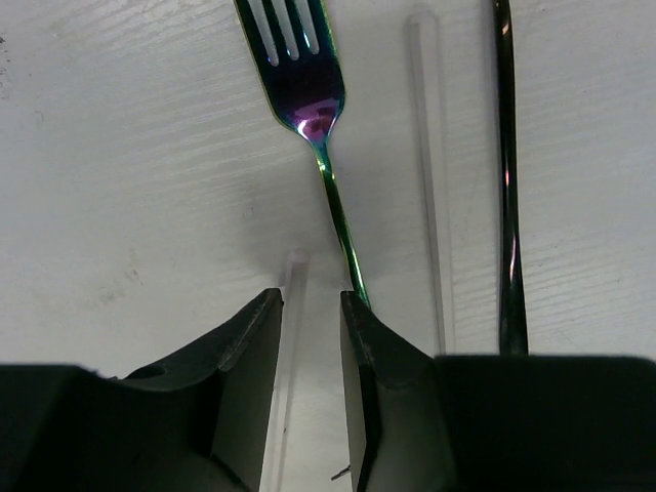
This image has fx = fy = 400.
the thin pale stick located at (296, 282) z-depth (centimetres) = 15.4
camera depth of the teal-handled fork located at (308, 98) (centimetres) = 11.8
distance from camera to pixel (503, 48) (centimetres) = 11.3
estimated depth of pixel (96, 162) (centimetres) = 13.0
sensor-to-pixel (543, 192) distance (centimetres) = 13.6
